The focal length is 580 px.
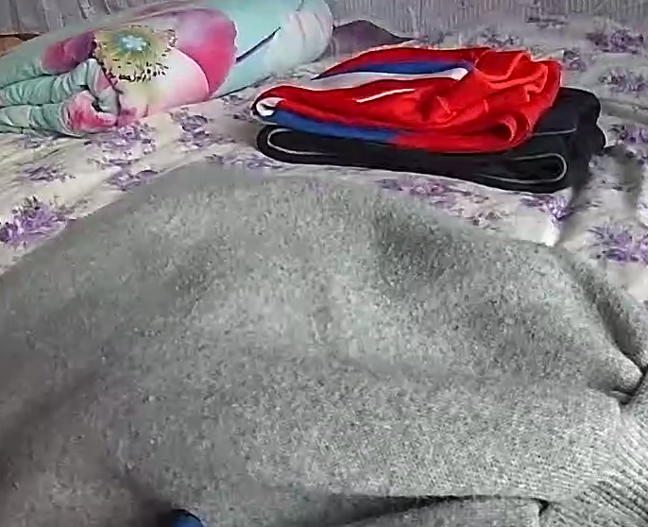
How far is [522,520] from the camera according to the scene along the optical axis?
92mm

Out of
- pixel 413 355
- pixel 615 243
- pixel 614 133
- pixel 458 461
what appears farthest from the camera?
pixel 614 133

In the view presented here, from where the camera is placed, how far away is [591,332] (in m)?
0.130

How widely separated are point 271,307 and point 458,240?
0.054 meters

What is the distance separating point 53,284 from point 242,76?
22.89 inches

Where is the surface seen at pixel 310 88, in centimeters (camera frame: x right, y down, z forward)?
(-1.7, -15.9, 51.5)

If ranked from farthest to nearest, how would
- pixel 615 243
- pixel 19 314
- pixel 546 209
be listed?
pixel 546 209 > pixel 615 243 > pixel 19 314

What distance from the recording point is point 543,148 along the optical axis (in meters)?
0.405

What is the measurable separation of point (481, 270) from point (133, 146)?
45.1 cm

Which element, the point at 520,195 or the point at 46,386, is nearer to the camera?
the point at 46,386

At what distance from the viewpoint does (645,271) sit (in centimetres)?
28.7

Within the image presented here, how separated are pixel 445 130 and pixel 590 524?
0.363 meters

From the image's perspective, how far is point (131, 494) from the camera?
0.107 m

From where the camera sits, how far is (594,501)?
0.095 m

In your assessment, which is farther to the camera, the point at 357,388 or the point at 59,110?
the point at 59,110

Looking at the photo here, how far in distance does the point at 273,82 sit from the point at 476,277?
647mm

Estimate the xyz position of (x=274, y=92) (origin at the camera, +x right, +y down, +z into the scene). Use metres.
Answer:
(-0.045, -0.143, 0.471)

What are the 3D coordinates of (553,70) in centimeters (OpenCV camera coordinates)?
(19.6, -18.0, 47.5)

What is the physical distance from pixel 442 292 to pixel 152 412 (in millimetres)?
76

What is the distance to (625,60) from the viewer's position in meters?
0.577

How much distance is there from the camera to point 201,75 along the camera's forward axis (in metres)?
0.622

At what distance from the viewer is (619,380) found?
11.7 centimetres

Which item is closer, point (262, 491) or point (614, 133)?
point (262, 491)
